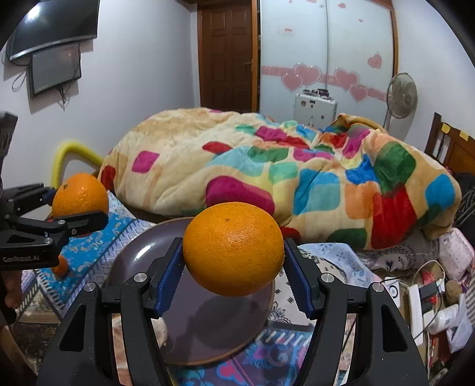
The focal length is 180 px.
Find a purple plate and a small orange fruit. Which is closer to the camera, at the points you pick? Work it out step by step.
Purple plate: at (208, 326), depth: about 15.0 cm
Small orange fruit: at (233, 243), depth: about 9.1 cm
Depths: 9.1 < 15.0
Closer: small orange fruit
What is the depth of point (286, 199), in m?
0.40
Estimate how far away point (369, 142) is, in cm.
48.2
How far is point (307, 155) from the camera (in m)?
0.55
